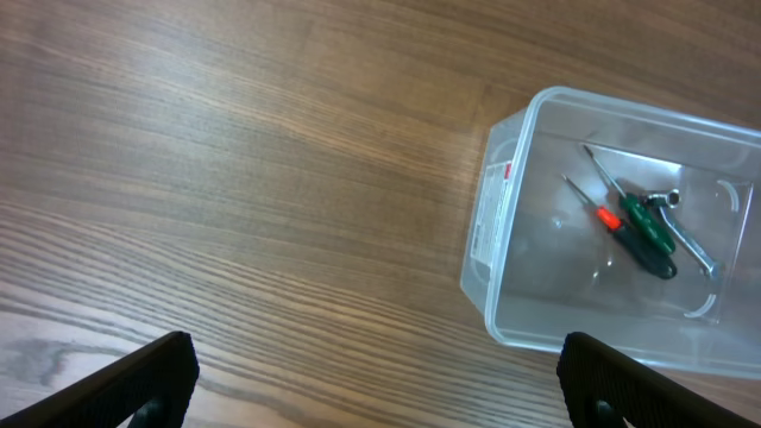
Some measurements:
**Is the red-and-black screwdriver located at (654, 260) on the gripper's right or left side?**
From what I can see, right.

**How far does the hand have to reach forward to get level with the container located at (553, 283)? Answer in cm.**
24.0cm more.

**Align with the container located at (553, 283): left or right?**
Going by the photo, right.

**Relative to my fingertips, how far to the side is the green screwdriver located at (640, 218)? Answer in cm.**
25.0cm to the right or so.

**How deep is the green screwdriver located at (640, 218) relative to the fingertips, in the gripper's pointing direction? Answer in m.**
Around 0.262m forward.

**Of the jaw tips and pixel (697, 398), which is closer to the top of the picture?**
The jaw tips are nearer the top of the picture than pixel (697, 398).

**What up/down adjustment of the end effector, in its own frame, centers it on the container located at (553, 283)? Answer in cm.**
Move 15.5cm down.

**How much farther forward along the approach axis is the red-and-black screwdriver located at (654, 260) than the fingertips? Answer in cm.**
Something like 25.0cm.

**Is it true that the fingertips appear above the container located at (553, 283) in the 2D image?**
No.

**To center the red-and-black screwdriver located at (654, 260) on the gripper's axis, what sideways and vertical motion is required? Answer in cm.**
It's 26.9cm to the right and 13.5cm down.

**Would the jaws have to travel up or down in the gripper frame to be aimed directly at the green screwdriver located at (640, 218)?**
Move down.

